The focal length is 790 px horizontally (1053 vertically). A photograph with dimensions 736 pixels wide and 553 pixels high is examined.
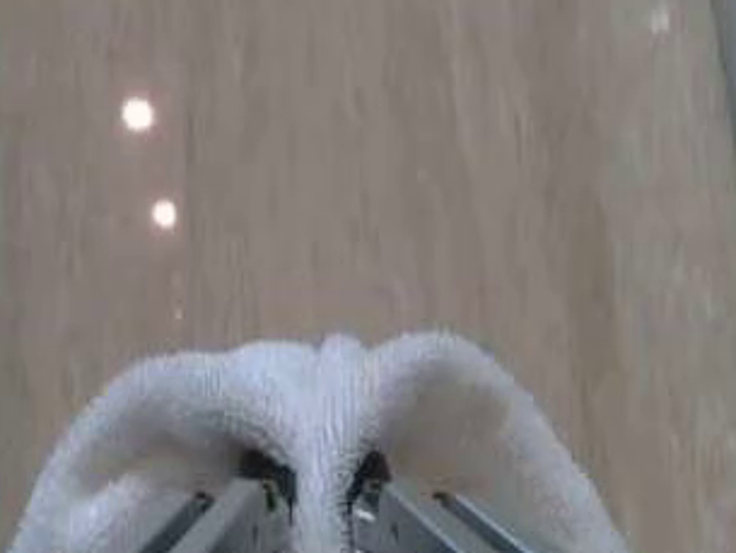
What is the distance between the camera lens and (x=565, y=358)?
322 millimetres

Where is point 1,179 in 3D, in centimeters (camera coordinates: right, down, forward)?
(-14.3, -2.8, 29.2)

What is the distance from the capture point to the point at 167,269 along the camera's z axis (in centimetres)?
29.9

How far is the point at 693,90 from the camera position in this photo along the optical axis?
351mm

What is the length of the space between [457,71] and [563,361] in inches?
3.86

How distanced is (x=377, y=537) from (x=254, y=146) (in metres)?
0.168

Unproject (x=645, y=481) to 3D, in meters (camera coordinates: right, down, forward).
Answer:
(0.103, 0.058, 0.318)

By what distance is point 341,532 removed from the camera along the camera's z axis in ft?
0.596

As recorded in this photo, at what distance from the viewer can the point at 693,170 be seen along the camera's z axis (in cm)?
34.4

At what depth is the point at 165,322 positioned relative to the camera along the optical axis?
11.62 inches

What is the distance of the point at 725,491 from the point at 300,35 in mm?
212

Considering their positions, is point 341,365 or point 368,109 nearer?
point 341,365

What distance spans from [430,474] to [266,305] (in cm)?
11.9

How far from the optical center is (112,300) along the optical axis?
292mm

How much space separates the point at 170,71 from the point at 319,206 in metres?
0.074

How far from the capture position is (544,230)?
12.98 inches

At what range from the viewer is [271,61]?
0.322 metres

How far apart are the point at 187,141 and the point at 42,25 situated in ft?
0.232

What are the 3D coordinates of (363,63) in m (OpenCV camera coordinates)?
(-0.003, -0.067, 0.329)

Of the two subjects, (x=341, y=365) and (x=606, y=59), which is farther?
(x=606, y=59)
